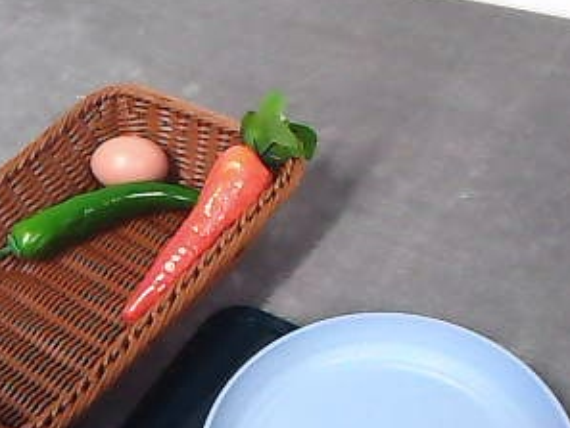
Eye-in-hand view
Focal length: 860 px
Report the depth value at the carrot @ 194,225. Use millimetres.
Depth: 561 millimetres.
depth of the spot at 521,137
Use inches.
Roughly 26.9 inches.
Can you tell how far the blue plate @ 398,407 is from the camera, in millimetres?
That's 508 millimetres.
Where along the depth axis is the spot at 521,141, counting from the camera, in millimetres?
It's about 681 millimetres away.
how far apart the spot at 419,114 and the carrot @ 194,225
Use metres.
Close to 0.239 metres.
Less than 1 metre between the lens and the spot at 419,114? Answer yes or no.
yes
